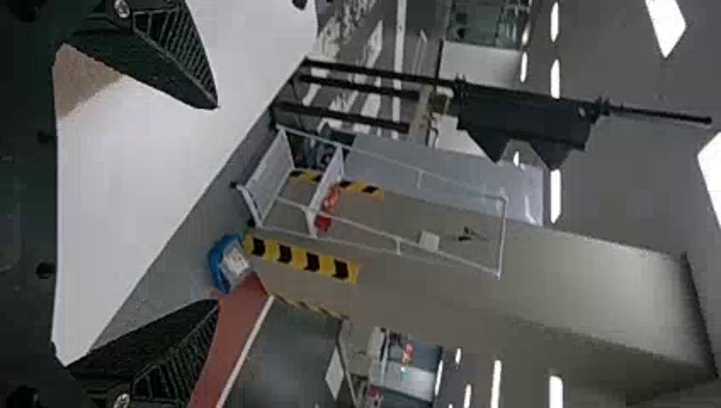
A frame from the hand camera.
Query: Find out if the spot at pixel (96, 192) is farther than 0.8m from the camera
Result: Nope.
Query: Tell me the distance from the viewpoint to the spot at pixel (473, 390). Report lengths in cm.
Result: 756.3
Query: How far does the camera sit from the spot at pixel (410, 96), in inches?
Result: 99.4
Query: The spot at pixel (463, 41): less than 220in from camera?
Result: Nope.
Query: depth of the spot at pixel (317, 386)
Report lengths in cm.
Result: 572.7
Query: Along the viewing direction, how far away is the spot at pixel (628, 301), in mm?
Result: 2064
